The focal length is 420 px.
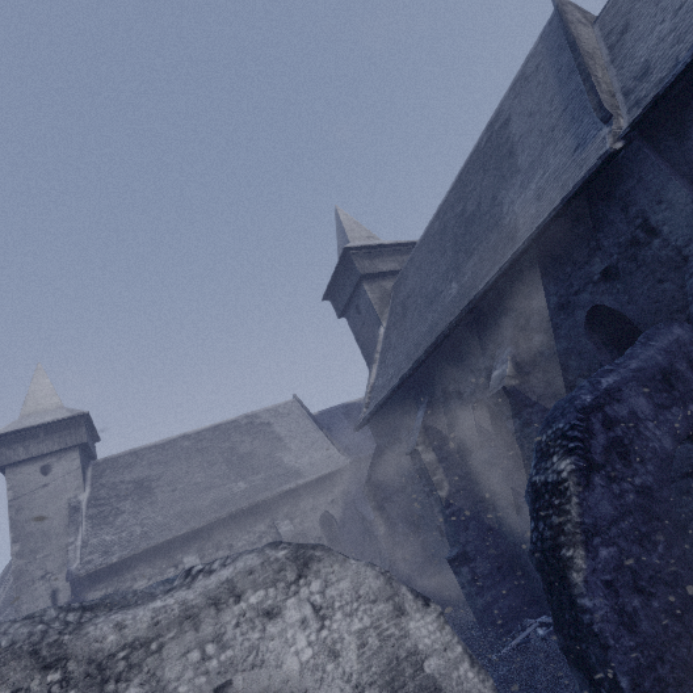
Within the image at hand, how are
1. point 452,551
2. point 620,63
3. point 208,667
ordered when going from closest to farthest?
point 208,667
point 620,63
point 452,551

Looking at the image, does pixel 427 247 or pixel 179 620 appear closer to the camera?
pixel 179 620

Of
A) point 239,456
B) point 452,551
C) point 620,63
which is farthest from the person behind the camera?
point 239,456

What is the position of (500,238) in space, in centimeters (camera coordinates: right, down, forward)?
(375, -263, 975)

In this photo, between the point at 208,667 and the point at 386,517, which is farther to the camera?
the point at 386,517

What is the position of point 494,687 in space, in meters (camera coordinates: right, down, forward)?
(1.55, 3.51, 4.48)

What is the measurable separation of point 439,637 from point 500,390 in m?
5.27

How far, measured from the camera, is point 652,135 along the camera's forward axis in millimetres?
6393

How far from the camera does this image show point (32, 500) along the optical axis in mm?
22306

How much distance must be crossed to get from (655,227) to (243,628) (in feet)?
25.9

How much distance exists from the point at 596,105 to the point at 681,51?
1.37m

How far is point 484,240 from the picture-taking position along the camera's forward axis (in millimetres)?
10695

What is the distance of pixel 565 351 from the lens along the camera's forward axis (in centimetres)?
845

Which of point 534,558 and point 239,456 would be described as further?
point 239,456

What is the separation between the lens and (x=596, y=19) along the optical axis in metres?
9.74

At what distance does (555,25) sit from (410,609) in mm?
13707

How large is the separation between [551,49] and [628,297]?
7586 mm

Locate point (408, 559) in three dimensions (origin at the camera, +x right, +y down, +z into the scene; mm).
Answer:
(2306, 7592, 15455)

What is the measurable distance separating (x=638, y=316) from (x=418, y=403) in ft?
25.3

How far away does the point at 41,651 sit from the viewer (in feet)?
13.3

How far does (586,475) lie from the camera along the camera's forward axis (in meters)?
4.56

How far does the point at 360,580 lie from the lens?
472 cm

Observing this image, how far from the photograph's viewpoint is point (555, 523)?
4.53m
